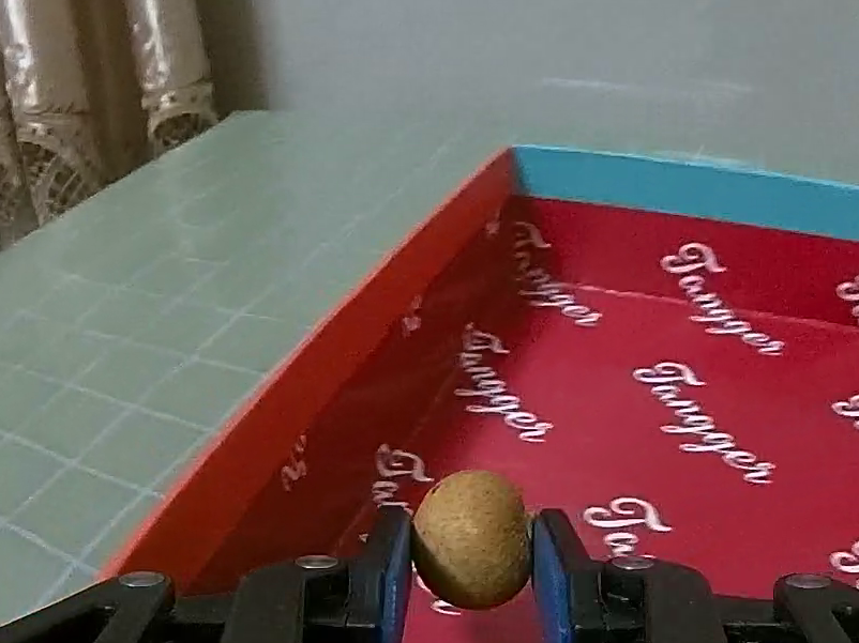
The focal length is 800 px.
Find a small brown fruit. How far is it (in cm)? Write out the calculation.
Location: (470, 521)
Opposite edges: (471, 471), (471, 608)
Apparent size = 608 - 471 = 137 px
Actual size ≈ 2.4 cm
Depth = focal length * actual size / apparent size = 800 * 2.4 / 137 = 14.0 cm
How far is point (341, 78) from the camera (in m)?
0.614
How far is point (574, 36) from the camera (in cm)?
51.9
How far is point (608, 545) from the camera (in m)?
0.202
